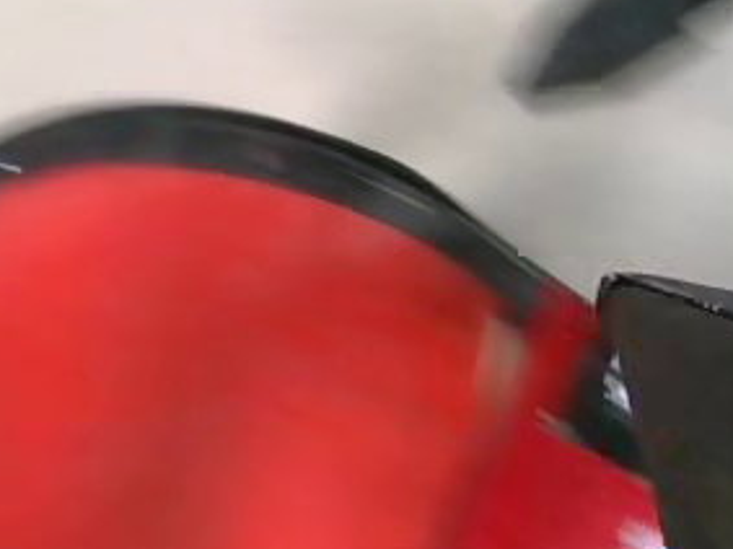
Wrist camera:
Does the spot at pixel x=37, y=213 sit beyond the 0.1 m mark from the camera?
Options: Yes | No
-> Yes
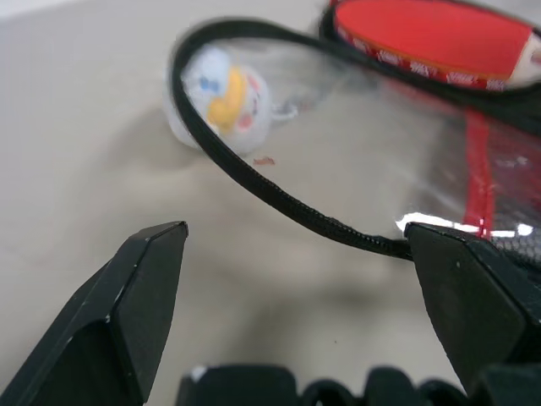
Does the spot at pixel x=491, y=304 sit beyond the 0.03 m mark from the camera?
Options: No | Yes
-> Yes
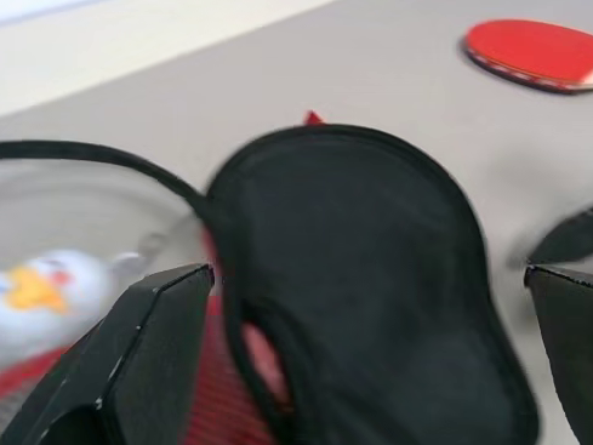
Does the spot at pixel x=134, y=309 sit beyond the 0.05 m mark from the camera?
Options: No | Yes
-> Yes
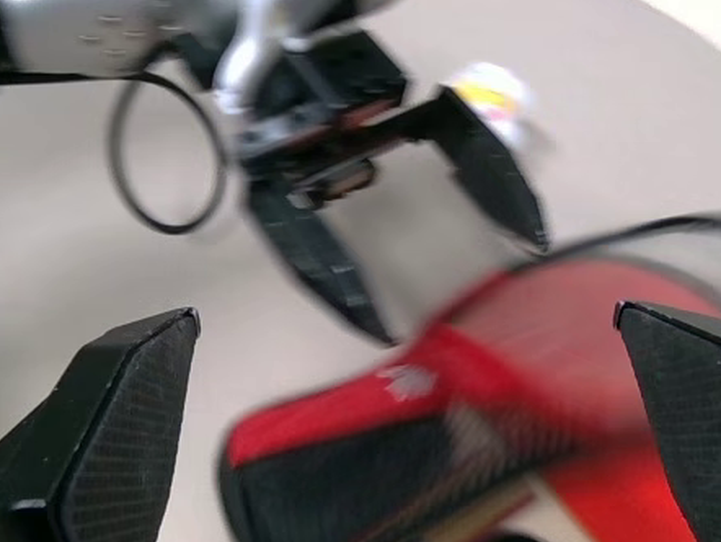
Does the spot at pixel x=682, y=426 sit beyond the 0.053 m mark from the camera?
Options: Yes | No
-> Yes
